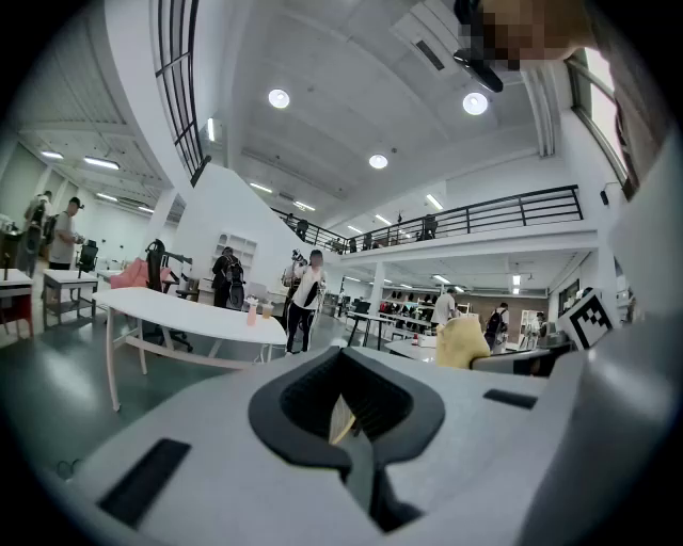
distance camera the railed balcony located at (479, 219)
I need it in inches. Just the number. 128.3
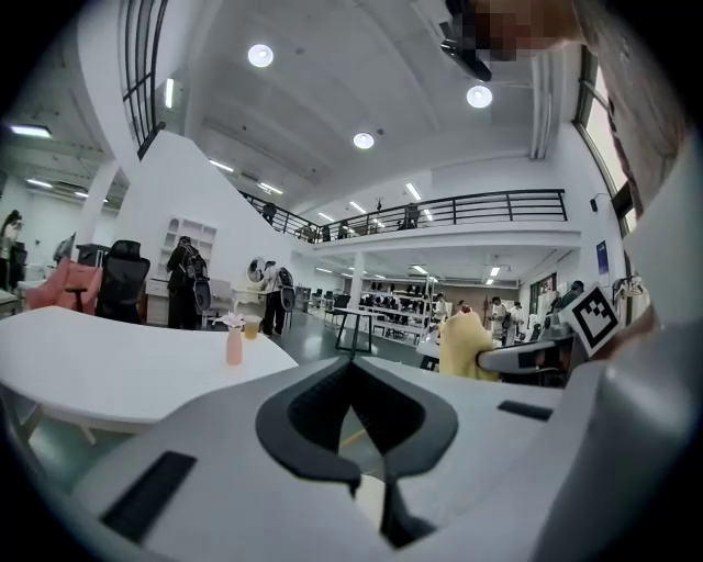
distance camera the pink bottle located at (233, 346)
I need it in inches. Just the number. 18.7
